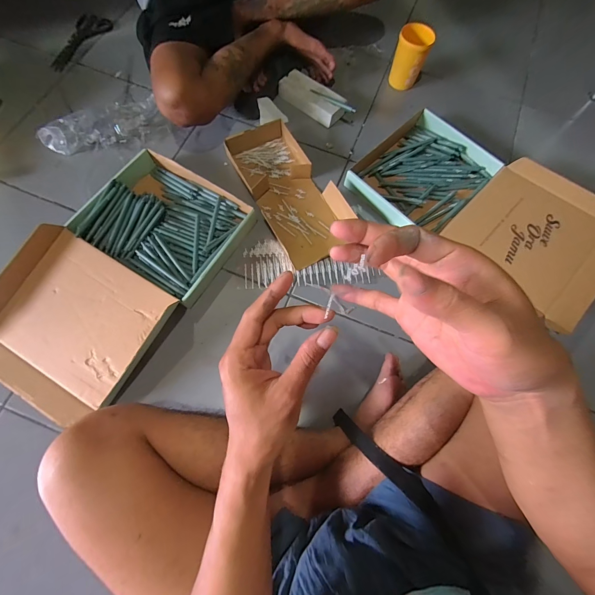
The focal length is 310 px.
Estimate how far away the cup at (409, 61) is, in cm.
83.7
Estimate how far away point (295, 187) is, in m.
0.709
